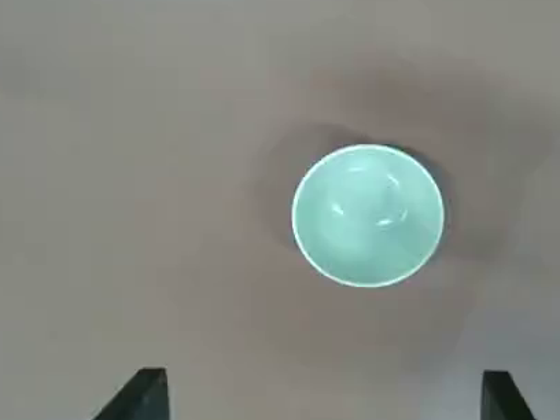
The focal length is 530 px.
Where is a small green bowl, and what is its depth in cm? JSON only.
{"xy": [368, 216], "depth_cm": 45.8}
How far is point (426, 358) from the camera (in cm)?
52.8
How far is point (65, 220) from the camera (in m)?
0.48
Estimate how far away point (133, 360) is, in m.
0.53
